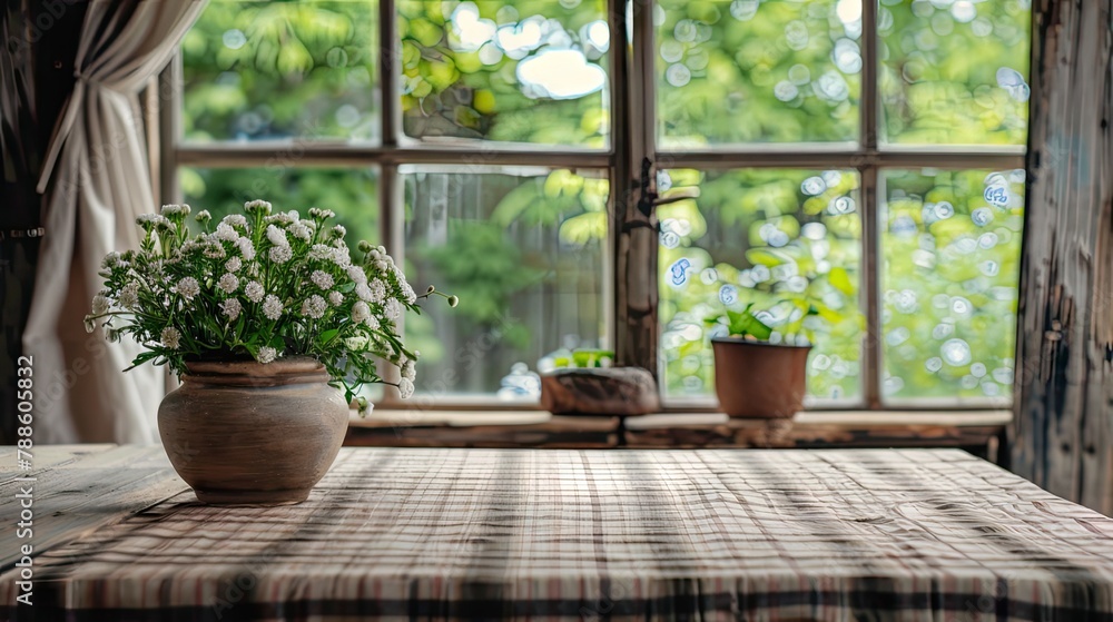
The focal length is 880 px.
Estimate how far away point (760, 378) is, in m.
2.43
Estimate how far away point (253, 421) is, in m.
1.25
